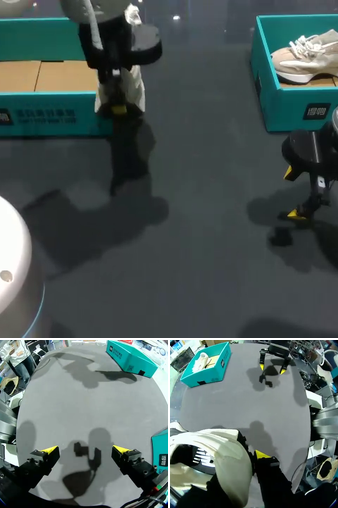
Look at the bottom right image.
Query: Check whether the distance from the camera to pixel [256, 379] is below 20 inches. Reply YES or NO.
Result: YES
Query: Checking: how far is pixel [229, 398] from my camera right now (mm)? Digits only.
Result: 388
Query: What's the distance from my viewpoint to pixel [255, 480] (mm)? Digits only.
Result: 368
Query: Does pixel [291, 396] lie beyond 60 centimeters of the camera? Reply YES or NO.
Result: NO
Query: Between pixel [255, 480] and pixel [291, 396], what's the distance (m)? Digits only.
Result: 0.582
